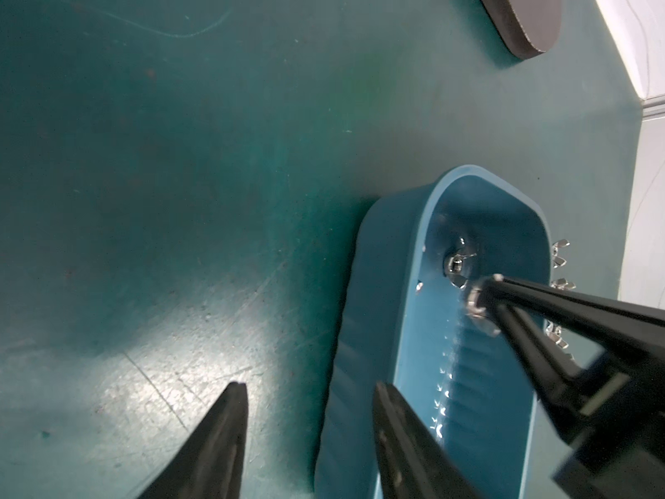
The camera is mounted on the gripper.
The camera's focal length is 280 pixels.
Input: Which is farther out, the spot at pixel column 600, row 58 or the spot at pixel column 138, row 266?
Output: spot at pixel column 600, row 58
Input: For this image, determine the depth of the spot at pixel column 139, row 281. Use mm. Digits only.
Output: 125
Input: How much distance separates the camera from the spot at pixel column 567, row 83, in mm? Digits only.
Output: 378
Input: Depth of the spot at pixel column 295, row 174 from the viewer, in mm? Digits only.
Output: 167
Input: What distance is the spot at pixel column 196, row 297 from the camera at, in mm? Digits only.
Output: 140
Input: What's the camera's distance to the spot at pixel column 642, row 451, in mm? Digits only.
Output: 114
